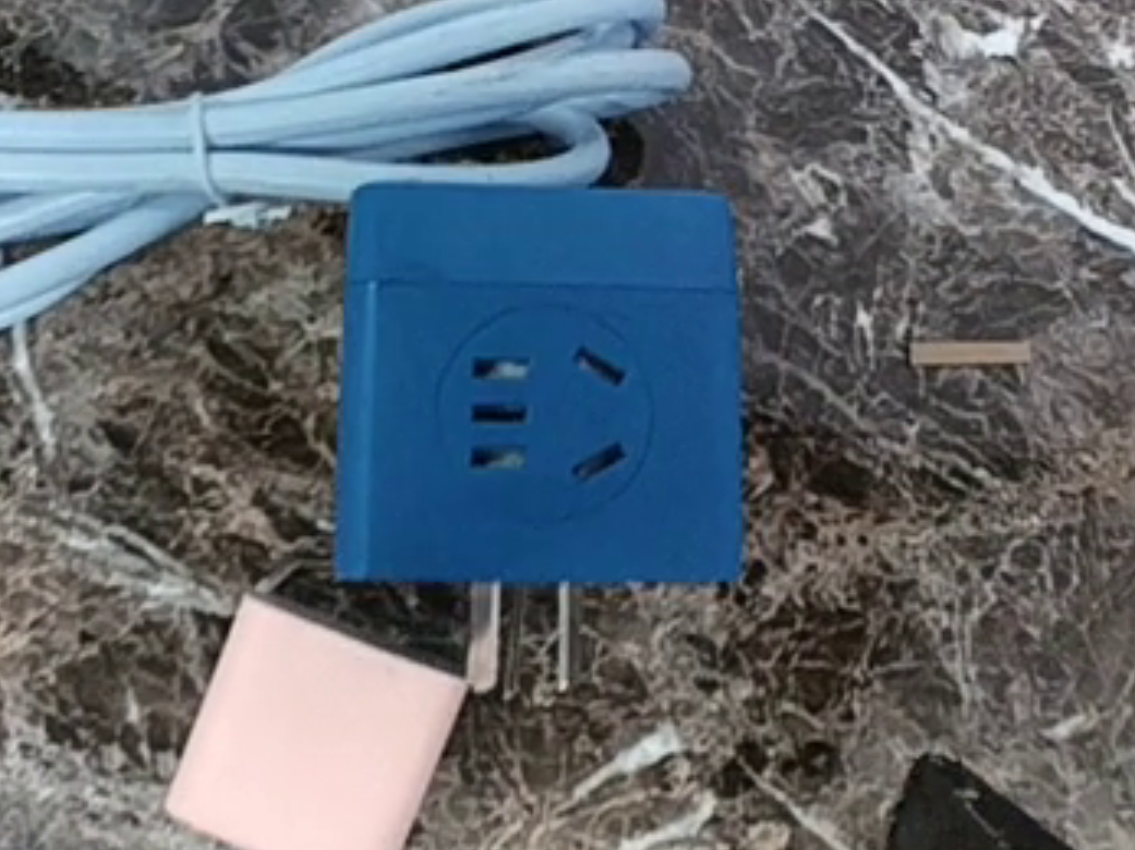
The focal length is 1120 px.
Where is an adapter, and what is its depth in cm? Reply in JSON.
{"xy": [538, 367], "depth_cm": 15.9}
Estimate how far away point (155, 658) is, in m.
0.204
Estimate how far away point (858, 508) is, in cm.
21.2
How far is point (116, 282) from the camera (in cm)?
22.2
